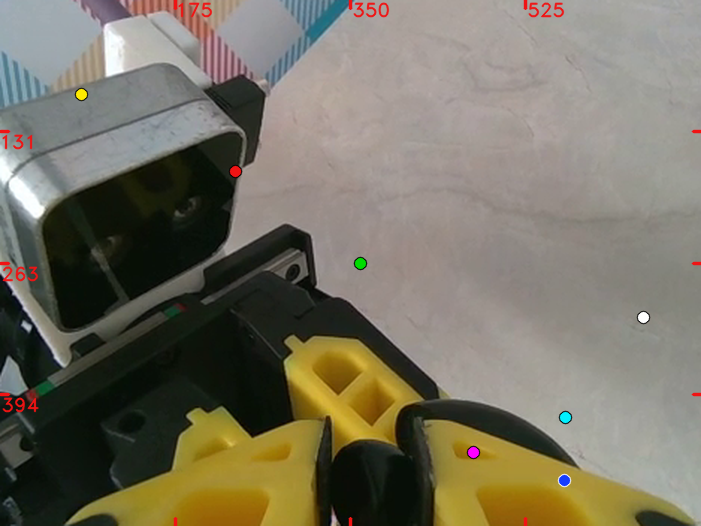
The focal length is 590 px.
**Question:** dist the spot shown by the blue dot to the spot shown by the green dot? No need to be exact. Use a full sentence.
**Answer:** The direct distance between the spot shown by the blue dot and the spot shown by the green dot works out to 0.41 m.

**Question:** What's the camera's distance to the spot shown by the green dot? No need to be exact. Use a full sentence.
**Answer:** The spot shown by the green dot is at a depth of 0.48 m.

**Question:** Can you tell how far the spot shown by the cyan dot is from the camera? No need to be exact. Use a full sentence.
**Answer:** Along the camera's viewing axis, the spot shown by the cyan dot is 0.34 m out.

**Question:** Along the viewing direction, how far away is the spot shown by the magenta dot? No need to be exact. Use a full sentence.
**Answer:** The depth of the spot shown by the magenta dot is 0.08 m.

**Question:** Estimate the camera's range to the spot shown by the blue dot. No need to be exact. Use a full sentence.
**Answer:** The picture puts the spot shown by the blue dot at a depth of 0.07 m.

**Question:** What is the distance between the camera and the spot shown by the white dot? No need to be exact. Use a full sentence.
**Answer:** The z-distance from the camera to the spot shown by the white dot is 0.34 m.

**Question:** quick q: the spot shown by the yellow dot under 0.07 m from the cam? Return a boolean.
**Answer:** false

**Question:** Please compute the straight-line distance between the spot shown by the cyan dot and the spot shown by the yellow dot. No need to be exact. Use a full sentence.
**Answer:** Between the spot shown by the cyan dot and the spot shown by the yellow dot, the distance is 0.31 m.

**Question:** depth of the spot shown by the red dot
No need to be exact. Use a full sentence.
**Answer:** From the lens, the spot shown by the red dot is about 0.12 m away.

